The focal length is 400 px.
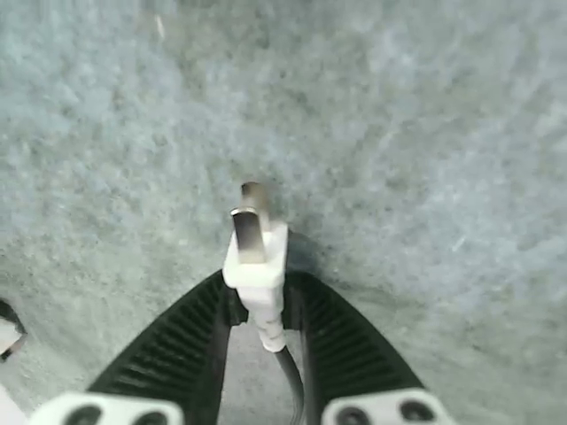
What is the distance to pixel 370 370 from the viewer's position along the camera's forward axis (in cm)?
8.6

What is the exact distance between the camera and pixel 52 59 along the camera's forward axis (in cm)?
11.1

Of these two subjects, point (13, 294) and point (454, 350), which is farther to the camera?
point (13, 294)

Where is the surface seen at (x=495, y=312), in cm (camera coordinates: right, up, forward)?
(5.0, -2.4, 9.8)

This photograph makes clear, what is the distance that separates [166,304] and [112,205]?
45 mm

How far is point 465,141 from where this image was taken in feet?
0.259

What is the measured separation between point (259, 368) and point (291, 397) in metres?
0.018

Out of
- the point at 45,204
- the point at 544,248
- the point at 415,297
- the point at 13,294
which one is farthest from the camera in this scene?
the point at 13,294

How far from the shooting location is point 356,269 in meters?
0.109

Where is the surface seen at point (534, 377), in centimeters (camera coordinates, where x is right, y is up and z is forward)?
(6.3, -4.3, 10.4)

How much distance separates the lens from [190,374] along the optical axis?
85mm

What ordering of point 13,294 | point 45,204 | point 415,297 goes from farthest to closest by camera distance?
1. point 13,294
2. point 45,204
3. point 415,297

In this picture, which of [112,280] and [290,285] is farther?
[112,280]

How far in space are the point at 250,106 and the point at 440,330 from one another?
0.077 metres

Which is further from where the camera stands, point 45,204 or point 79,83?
point 45,204

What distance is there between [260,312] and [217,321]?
0.64 inches

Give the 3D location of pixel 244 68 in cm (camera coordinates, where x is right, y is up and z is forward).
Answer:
(-1.1, 3.2, 9.0)

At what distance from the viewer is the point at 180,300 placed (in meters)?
0.106

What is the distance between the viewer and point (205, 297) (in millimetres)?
106

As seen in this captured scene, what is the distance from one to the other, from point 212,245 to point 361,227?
51 mm

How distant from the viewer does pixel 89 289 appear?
175mm

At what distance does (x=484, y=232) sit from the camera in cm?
8.8

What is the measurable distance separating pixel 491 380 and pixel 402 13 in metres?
0.097
